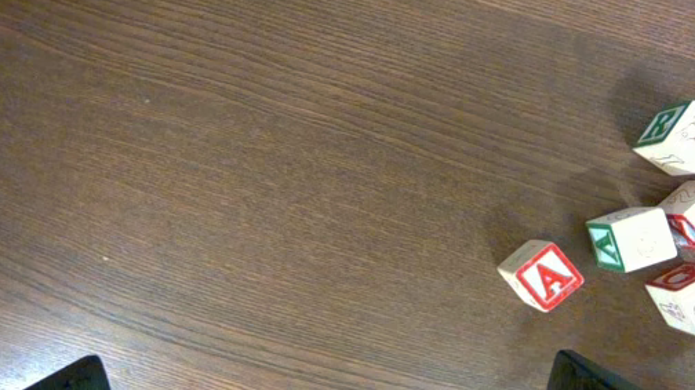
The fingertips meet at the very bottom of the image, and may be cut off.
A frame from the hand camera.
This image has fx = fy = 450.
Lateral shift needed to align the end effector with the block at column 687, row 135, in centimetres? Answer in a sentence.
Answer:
The side-to-side move that centers the gripper on the block at column 687, row 135 is 20 cm to the right.
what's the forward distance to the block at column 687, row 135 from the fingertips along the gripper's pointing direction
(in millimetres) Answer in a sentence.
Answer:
Ignoring sideways offset, the block at column 687, row 135 is ahead of the fingertips along the gripper's axis by 174 mm.
